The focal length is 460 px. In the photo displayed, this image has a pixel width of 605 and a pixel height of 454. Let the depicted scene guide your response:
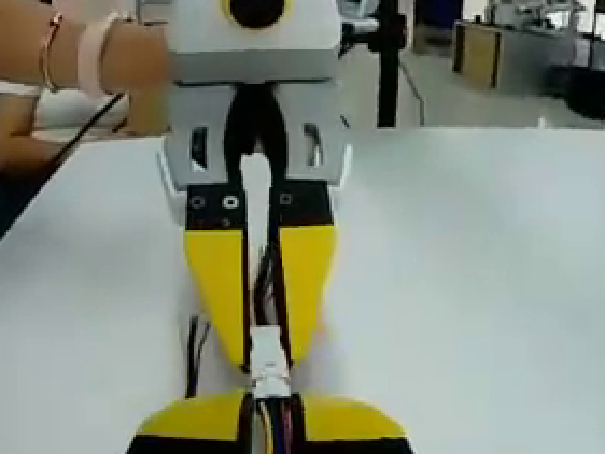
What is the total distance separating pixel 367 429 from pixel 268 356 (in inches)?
2.14

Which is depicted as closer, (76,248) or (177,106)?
(177,106)

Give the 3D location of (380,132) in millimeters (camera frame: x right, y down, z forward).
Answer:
(111, -133, 632)

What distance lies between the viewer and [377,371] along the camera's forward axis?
0.792 feet

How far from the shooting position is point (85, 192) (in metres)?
0.437

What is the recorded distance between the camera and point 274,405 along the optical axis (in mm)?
123

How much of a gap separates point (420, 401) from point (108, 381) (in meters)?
0.167

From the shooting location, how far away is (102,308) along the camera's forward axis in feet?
0.909

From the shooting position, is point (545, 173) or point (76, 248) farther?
point (545, 173)

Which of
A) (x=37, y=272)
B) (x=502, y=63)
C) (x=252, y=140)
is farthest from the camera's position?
(x=502, y=63)

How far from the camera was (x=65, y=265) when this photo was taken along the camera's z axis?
0.318 meters

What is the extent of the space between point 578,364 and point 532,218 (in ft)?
0.658

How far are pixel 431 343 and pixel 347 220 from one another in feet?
0.523

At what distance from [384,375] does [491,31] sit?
5.082m

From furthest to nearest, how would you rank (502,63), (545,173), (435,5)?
(435,5) > (502,63) > (545,173)

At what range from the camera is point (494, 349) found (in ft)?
0.832

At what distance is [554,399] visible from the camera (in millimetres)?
214

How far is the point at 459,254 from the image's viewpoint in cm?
34.7

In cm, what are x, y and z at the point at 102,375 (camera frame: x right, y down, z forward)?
(-10.9, 8.5, 22.7)

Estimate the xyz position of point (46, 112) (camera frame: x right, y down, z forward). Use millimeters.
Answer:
(-486, -213, 749)

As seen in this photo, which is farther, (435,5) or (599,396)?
(435,5)

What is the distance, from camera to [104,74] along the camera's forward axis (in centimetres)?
28.9

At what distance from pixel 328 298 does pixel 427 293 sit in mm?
69
